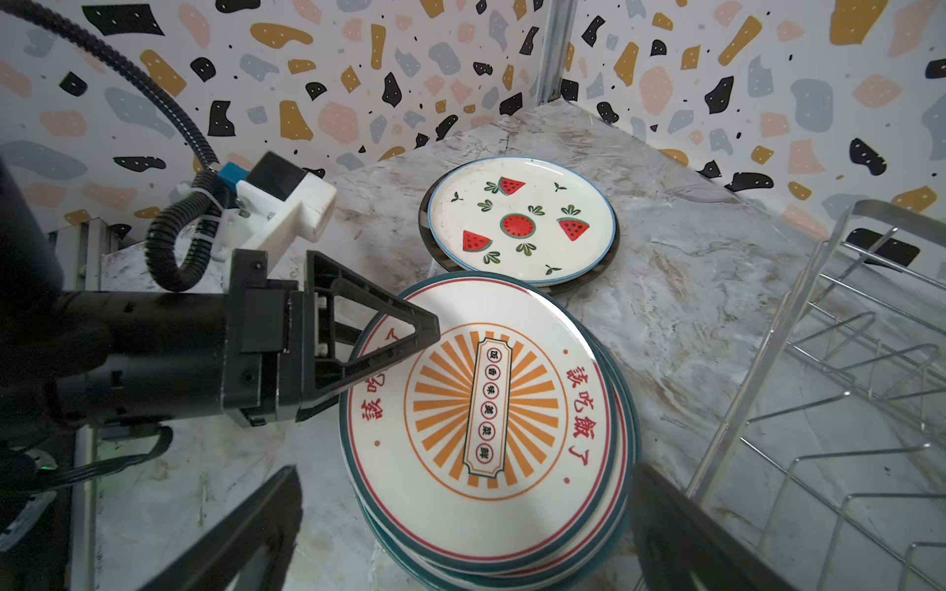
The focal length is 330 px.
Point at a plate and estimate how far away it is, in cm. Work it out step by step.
Pixel: (520, 220)
Opposite edges: (431, 197), (613, 241)
Span in the image = √((613 - 431)² + (241 - 197)²) = 187 px
True span ≈ 20.8 cm
Distance from the camera = focal length · true span / span in the image = 330 · 20.8 / 187 = 36.7 cm
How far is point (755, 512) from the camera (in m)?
0.23
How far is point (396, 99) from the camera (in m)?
0.52
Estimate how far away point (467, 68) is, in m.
0.56
